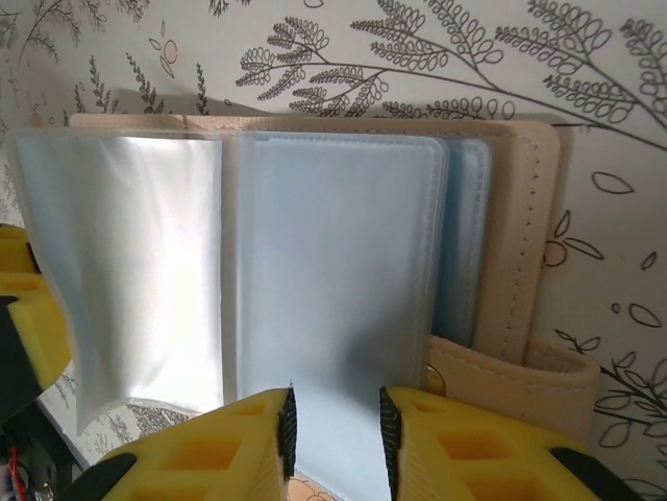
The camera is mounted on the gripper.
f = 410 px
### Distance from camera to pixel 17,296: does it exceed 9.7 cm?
yes

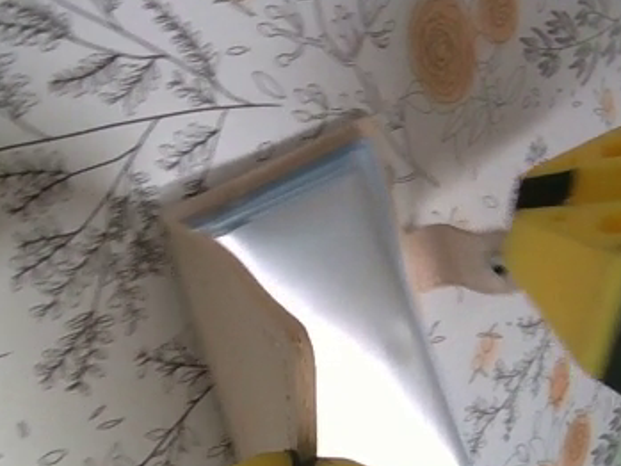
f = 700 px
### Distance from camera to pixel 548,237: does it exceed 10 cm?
yes

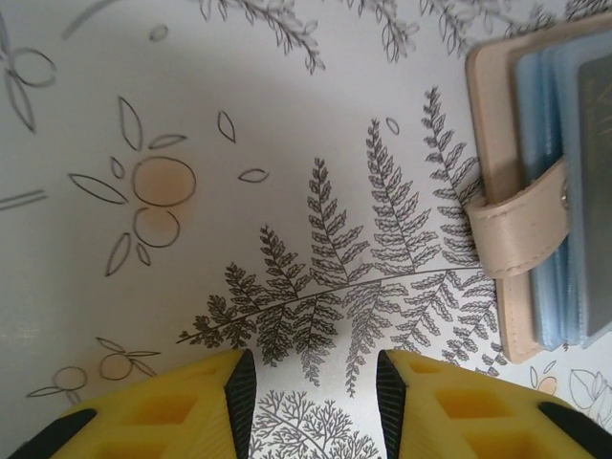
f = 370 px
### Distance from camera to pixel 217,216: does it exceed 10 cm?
no

